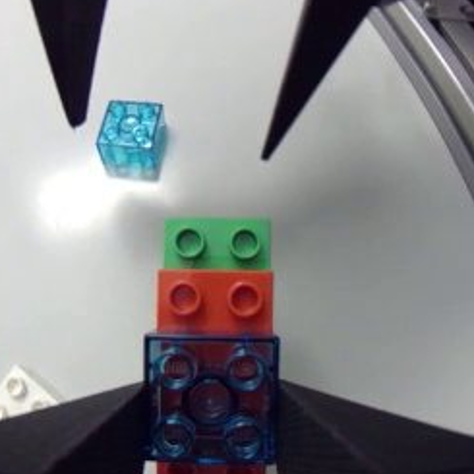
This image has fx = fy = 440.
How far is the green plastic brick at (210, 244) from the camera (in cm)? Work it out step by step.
Real span ~ 3.0 cm
Edge pixels: (165, 244), (269, 244)
Span in the image = 269 - 165 = 104 px
Distance = focal length * real span / span in the image = 440 * 3.0 / 104 = 12.7 cm
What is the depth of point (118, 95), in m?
0.255
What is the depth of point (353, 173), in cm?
23.9
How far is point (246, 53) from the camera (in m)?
0.267
